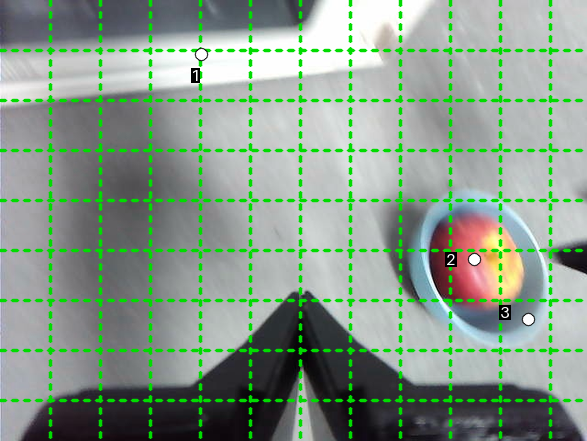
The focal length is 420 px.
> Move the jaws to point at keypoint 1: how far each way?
7.7 centimetres left and 7.8 centimetres up
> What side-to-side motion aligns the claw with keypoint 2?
14.0 centimetres right
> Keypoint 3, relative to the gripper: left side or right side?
Right
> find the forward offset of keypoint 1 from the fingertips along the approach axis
24.4 centimetres
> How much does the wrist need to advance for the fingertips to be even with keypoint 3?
18.7 centimetres
